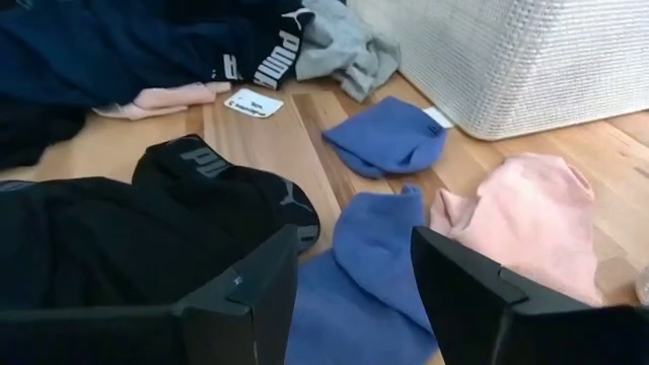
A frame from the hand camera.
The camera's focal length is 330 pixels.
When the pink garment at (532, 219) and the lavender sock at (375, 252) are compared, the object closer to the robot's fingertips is the lavender sock.
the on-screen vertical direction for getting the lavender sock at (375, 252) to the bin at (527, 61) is up
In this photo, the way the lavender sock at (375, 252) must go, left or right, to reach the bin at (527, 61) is right.
